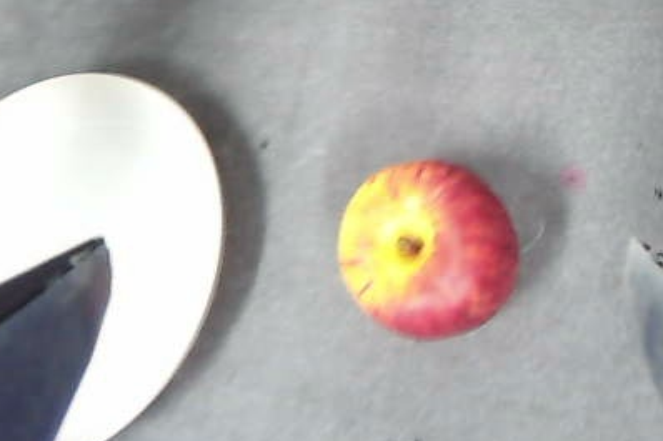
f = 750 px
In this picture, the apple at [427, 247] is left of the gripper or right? right
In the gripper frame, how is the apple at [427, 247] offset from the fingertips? right by 1.6 centimeters, down by 8.1 centimeters, forward by 13.6 centimeters
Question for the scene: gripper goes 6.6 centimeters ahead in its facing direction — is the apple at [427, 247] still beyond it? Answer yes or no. yes
